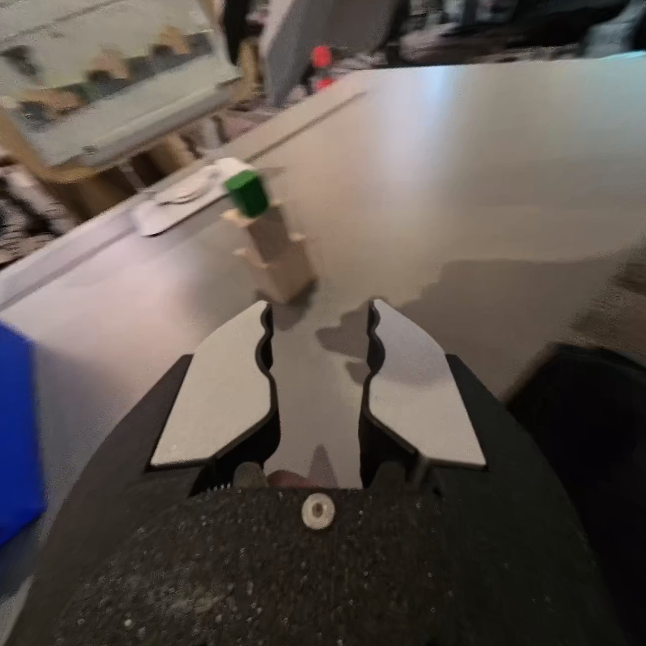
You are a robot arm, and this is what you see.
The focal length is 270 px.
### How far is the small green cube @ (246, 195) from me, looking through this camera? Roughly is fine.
roughly 21 cm

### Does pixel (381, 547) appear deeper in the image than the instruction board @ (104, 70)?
no

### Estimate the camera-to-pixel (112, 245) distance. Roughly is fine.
roughly 48 cm

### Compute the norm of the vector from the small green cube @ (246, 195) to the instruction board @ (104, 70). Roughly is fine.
roughly 33 cm

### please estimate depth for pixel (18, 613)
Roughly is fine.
roughly 17 cm

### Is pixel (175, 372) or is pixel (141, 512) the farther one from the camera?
pixel (175, 372)

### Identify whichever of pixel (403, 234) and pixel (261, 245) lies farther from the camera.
pixel (403, 234)

